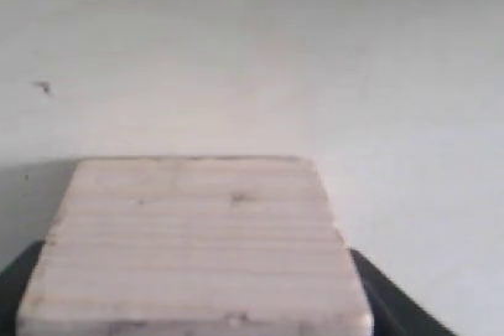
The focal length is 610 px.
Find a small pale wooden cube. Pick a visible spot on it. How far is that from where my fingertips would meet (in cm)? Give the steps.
Where the fingertips would meet: at (203, 290), depth ≈ 12.0 cm
Small pale wooden cube: at (195, 313), depth ≈ 8.1 cm
Ahead = object depth − fingertip depth = 8.1 − 12.0 = -3.9 cm
Right of the fingertips ≈ -0.2 cm
Down from the fingertips ≈ -0.7 cm
Distance = √(ahead² + right² + down²) = √((-3.9)² + (-0.2)² + (-0.7)²) = 4.0 cm
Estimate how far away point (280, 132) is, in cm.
12.5
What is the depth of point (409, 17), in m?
0.113
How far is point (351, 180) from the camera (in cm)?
13.0
